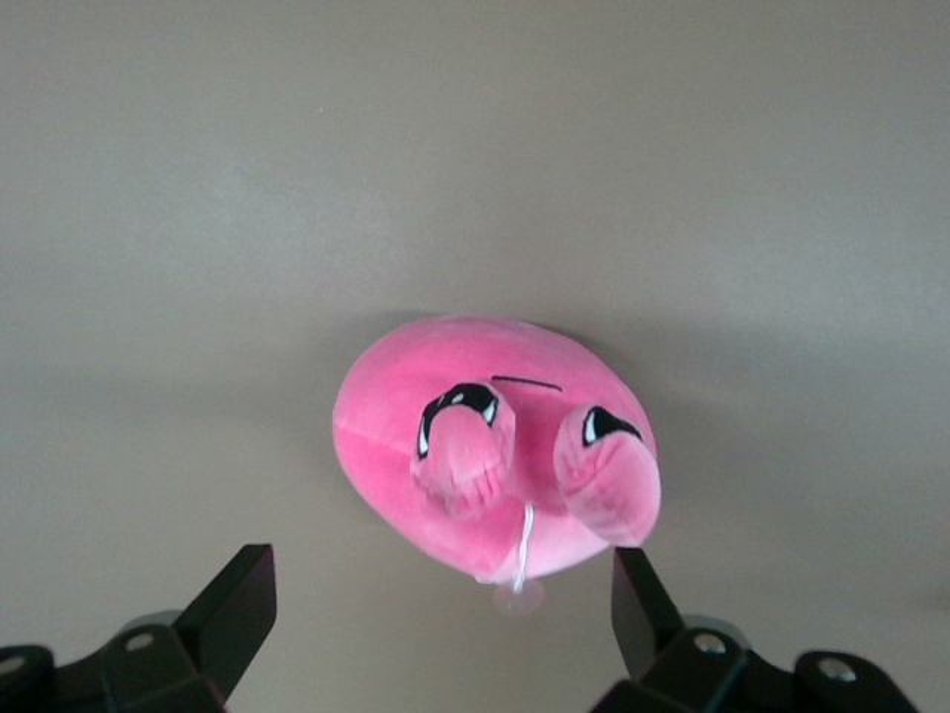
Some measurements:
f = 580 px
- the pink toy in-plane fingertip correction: right: 13 millimetres, up: 28 millimetres
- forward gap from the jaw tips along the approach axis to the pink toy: 67 millimetres
